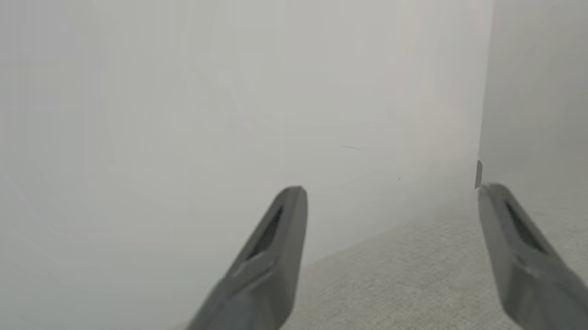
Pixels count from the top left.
Calculate the distance from the surface at (230, 205) to the white wall located at (98, 50). A rough figure will do.
17 cm
Calculate the distance from the surface at (108, 83) to the surface at (279, 119). A rough figure will do.
14 cm
Calculate the distance from the surface at (212, 212) to the surface at (371, 133). A rough figure will do.
19 cm
Calculate the distance from the surface at (26, 17) to the surface at (14, 318). A rough figure will do.
22 cm
I'd like the distance from the camera to the white wall located at (98, 50). A rough figure will do.
33 cm
The surface at (371, 133) is less than 20 cm from camera, true? True or false?
False
